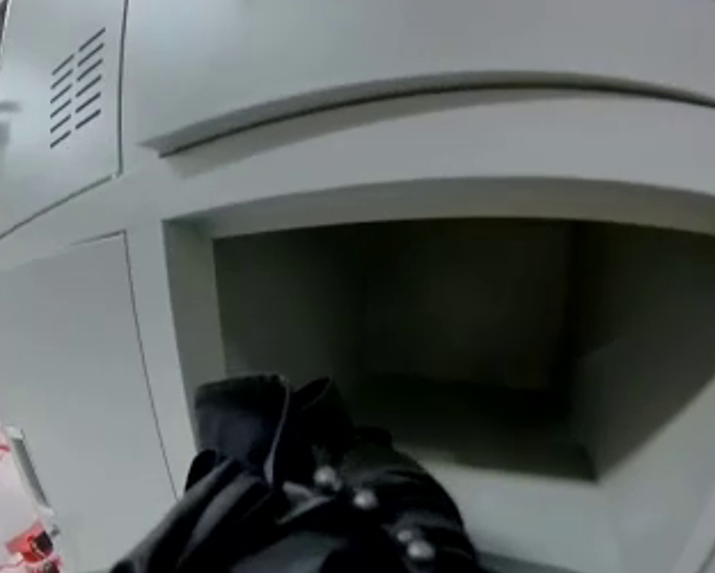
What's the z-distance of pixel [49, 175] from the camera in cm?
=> 18.9
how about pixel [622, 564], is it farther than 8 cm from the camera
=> yes
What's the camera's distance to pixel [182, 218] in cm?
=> 15.3
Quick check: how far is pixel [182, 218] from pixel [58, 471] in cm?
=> 26.6
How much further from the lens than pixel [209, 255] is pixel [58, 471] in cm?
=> 3.8
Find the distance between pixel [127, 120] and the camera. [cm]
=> 15.7
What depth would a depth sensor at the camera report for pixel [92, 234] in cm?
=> 17.2
